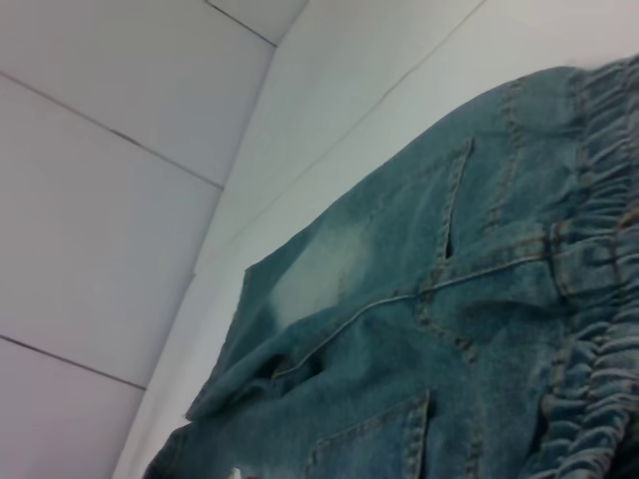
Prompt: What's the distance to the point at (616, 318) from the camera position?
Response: 21.6 centimeters

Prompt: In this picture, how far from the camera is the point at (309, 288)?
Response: 52.2 centimeters

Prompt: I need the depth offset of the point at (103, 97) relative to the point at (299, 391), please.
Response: 65.7 centimeters

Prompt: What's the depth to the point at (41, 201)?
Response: 96.4 centimeters

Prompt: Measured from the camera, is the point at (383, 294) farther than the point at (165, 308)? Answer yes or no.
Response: No

